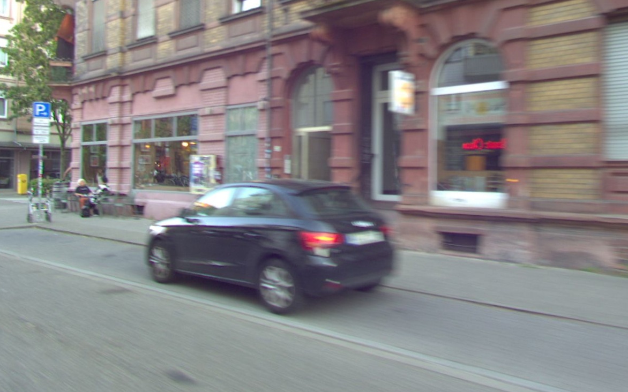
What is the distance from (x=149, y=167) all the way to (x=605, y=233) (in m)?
13.8

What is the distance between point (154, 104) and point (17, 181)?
23.7m

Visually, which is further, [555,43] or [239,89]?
[239,89]

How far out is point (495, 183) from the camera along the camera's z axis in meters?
9.73

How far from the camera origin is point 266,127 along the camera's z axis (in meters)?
12.8

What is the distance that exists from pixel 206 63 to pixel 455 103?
7174 mm

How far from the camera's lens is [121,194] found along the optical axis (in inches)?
674

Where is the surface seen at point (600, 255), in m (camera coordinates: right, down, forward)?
(4.24, 0.84, 7.84)

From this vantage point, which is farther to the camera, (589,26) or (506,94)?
(506,94)

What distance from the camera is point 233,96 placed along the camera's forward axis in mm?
13674

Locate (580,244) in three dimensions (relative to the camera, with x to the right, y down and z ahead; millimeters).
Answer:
(4035, 706, 8034)

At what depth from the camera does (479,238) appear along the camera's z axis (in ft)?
29.8

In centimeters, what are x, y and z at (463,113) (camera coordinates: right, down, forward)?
(288, -155, 1015)

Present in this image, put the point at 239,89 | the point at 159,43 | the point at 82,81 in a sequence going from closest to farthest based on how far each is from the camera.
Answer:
the point at 239,89 → the point at 159,43 → the point at 82,81

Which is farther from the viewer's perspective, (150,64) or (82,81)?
(82,81)

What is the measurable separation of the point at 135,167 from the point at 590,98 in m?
13.5

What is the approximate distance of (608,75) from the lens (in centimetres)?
797

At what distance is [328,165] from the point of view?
1361 centimetres

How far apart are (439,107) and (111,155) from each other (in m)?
11.7

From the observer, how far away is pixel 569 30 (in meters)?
8.06

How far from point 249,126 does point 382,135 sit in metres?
3.60

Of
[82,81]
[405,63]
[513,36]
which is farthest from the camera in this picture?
[82,81]

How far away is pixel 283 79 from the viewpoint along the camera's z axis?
39.8 feet
